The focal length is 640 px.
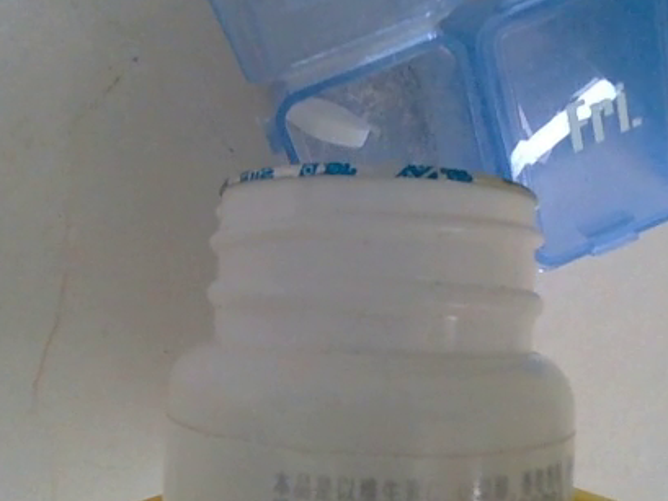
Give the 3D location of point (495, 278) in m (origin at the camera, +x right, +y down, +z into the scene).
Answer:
(0.015, 0.003, 0.061)

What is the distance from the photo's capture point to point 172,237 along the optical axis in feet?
0.355

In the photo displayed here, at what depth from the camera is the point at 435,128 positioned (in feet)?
0.293

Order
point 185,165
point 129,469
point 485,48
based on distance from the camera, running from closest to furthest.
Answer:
1. point 485,48
2. point 185,165
3. point 129,469

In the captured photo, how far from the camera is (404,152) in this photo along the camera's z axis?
9.3 cm

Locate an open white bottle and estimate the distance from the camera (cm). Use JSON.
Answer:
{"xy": [368, 426], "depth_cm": 5.2}

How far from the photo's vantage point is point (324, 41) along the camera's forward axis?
0.098 m

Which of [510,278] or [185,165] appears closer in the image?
[510,278]

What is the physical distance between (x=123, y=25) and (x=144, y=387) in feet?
0.208

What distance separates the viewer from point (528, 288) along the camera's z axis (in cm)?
6.5

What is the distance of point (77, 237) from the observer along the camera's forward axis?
0.347ft

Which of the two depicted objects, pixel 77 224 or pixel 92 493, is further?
pixel 92 493

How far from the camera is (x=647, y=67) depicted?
0.086 meters

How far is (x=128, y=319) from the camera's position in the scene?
0.370 ft

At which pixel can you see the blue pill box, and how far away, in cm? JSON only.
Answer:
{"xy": [590, 134], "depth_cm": 8.8}

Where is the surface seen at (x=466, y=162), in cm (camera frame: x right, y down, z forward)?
(1.8, -1.2, 9.0)

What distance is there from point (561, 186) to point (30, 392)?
97 mm

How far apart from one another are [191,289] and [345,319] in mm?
62

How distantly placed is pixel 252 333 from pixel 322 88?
41mm
